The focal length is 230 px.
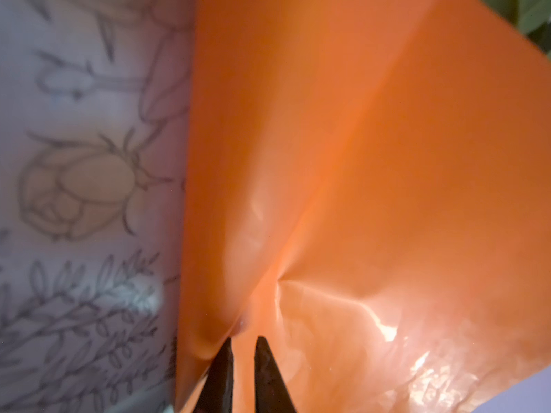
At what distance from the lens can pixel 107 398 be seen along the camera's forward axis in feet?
0.172

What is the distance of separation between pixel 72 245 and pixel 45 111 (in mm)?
22

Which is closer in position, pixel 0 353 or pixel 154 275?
pixel 0 353

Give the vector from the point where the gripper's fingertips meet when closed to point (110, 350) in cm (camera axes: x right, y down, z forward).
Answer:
(-2.7, -2.2, -4.1)

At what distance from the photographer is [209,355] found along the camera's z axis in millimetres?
79

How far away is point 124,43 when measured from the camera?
3.9 centimetres

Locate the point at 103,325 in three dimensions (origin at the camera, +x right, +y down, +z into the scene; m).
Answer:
(-0.040, 0.026, 0.047)

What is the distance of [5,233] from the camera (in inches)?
1.25

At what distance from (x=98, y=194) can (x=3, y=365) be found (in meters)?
0.033

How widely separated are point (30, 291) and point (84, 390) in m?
0.029

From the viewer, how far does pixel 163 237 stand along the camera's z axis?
55 mm

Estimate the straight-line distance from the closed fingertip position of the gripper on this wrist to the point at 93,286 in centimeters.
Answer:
6.6

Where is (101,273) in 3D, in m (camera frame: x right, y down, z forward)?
(-0.037, 0.013, 0.044)

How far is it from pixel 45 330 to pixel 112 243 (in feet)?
0.063

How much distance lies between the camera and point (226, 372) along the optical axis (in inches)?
2.74

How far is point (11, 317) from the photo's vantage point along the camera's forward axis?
0.034 metres

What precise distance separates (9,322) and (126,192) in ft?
0.095

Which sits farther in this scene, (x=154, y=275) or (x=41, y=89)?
(x=154, y=275)

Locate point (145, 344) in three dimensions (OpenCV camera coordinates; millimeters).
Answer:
(-36, 36, 58)

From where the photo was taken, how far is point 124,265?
0.048 metres

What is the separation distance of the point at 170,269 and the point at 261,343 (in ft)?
0.154

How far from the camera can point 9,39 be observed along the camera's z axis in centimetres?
2.8
